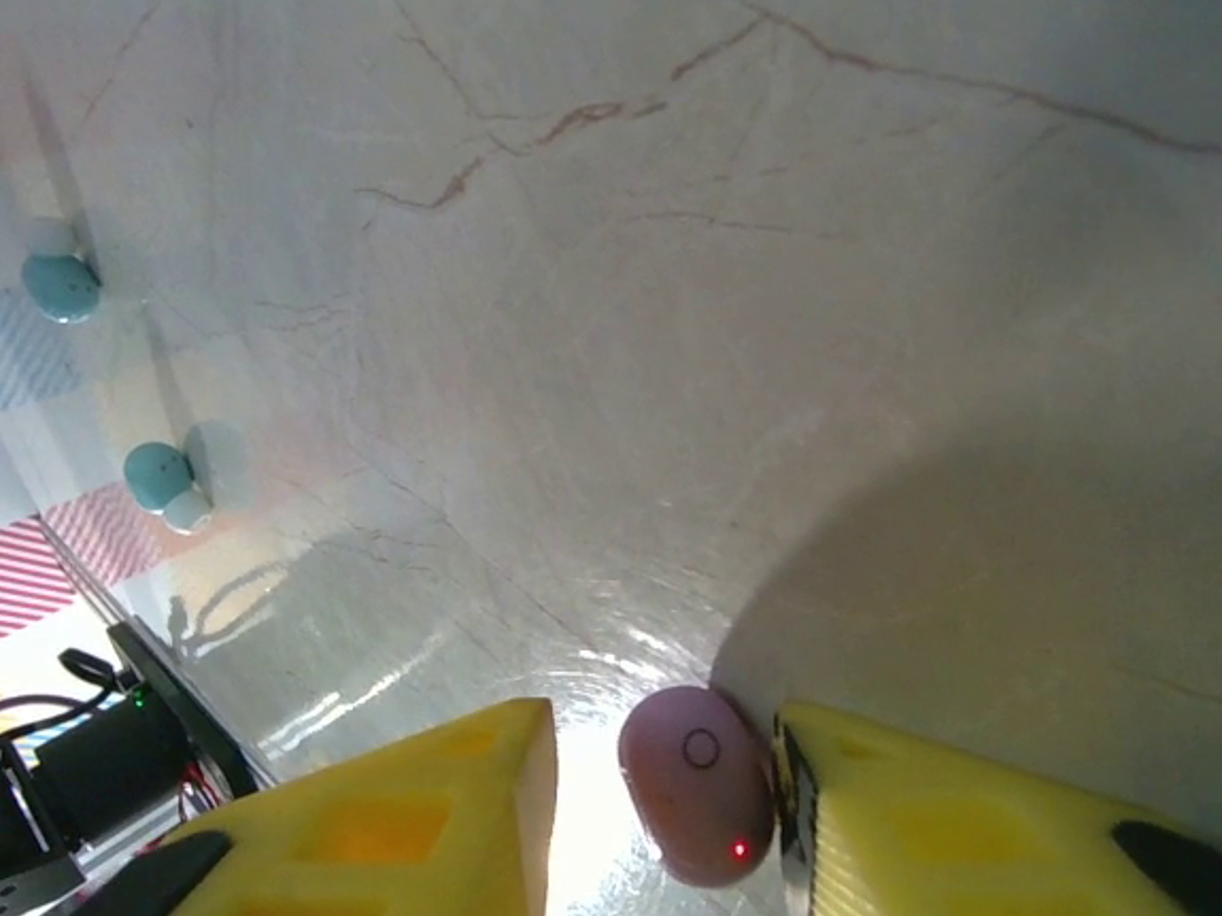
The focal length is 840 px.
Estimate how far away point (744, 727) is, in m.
0.096
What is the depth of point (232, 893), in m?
0.056
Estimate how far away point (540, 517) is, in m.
0.111
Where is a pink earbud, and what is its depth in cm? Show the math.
Position in the image: (700, 783)
Edge pixels: (666, 689), (742, 879)
Span in the image = sqrt((742 - 666)^2 + (879 - 689)^2) = 205 px
True span: about 2.2 cm
Depth = focal length * true span / span in the image = 840 * 2.2 / 205 = 9.0 cm
